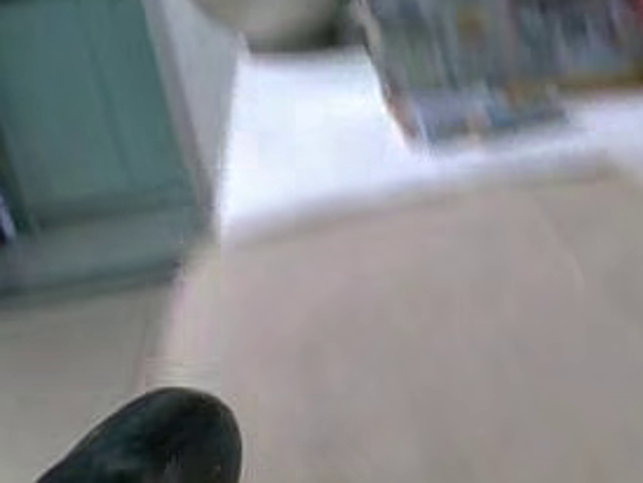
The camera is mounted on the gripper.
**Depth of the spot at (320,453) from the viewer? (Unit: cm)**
about 21.8cm

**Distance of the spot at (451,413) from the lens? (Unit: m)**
about 0.224m

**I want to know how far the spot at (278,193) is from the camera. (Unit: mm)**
about 412mm

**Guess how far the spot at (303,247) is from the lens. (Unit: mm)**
about 347mm

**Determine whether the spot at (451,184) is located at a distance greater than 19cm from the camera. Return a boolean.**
true

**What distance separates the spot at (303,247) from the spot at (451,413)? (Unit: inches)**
about 5.3in

